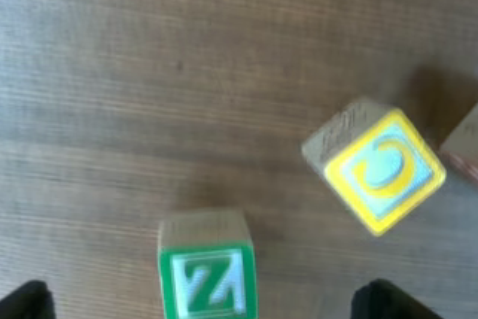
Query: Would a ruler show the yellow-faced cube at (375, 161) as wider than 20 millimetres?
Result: yes
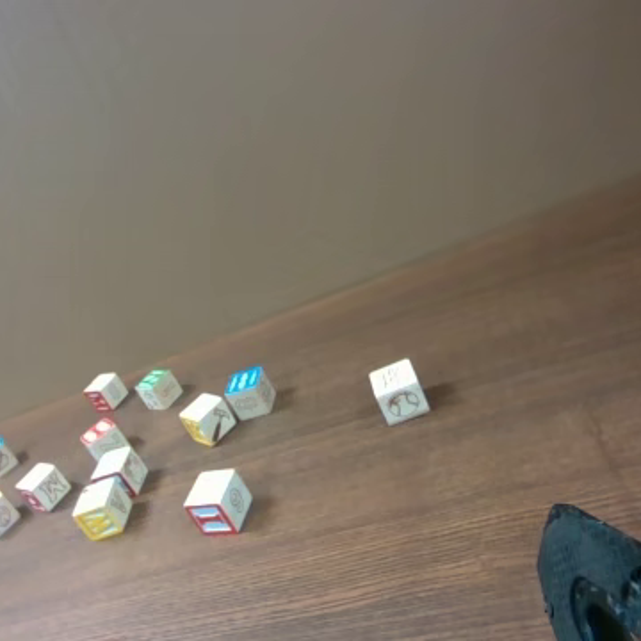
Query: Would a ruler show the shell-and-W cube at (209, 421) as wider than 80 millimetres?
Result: no
